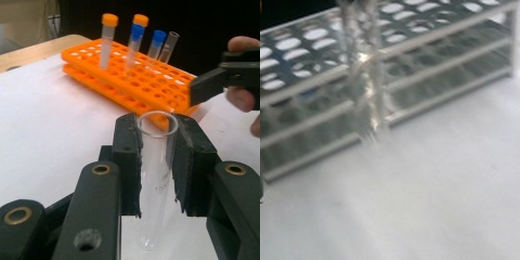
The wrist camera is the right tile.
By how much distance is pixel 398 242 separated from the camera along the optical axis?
0.22m

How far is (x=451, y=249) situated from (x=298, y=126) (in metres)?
0.13

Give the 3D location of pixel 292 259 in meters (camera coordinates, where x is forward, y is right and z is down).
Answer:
(0.226, -0.060, 0.080)

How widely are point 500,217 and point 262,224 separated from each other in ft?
0.52

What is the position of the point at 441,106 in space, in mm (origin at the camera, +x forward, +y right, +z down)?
(315, 46, -20)

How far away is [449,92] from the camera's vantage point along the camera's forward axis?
310mm

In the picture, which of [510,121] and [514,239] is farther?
[510,121]

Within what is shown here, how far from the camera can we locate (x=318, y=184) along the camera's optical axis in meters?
0.27

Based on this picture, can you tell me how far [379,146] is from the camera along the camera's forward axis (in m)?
0.29

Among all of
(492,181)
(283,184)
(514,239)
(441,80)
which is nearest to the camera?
(514,239)

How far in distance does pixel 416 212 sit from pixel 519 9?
0.19 meters

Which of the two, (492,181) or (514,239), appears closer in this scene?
(514,239)

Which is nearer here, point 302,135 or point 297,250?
point 297,250

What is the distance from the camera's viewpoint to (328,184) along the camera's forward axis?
0.877ft

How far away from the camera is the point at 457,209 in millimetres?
233

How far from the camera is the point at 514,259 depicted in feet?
0.66

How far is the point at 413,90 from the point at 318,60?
82 mm

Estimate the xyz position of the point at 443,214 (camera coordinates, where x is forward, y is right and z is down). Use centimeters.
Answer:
(23.2, 3.5, 5.5)

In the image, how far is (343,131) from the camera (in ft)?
0.94

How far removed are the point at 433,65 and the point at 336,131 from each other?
0.306 feet

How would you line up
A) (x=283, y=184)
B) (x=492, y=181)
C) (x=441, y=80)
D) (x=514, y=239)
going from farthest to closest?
1. (x=441, y=80)
2. (x=283, y=184)
3. (x=492, y=181)
4. (x=514, y=239)

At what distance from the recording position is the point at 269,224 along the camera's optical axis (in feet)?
0.81

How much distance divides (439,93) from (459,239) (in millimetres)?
134
